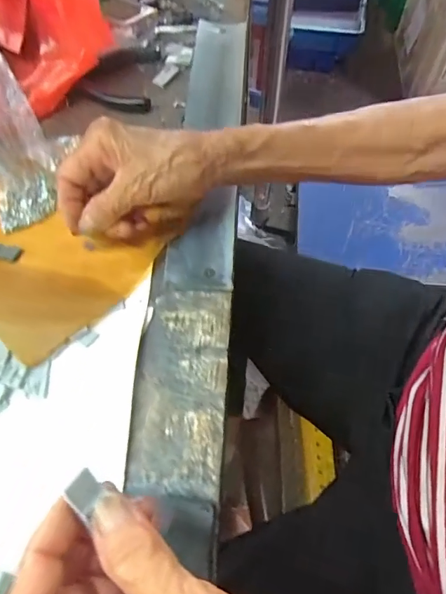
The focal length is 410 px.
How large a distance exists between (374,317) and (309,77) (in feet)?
5.199

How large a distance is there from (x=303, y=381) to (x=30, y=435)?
0.952 feet

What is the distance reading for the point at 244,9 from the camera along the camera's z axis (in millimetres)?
499

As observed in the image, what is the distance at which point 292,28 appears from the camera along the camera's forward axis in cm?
145.2

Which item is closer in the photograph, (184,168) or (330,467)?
(184,168)

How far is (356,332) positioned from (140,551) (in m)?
0.356

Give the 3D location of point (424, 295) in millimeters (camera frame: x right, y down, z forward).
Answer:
(207, -1, 426)

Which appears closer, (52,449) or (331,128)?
(52,449)

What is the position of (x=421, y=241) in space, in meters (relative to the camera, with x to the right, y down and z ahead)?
(0.469, -0.130, 0.983)

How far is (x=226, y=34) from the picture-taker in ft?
1.530

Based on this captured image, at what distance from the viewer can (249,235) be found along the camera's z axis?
108.3cm

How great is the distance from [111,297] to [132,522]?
0.586ft

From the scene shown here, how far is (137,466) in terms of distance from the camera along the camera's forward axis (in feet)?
0.801

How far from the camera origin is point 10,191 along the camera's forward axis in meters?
0.340

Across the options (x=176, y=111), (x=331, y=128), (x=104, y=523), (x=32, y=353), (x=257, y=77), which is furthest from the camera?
(x=257, y=77)

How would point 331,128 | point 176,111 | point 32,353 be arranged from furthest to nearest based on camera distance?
point 176,111 → point 331,128 → point 32,353

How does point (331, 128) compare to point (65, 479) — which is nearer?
point (65, 479)

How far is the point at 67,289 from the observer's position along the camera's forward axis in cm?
30.0

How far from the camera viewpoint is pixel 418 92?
1.323m

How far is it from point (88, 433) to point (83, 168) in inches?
6.93

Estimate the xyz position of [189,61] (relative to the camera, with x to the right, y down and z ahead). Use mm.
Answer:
(-36, -252, 447)

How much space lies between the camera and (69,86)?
401 mm

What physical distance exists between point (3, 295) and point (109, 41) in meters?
0.296
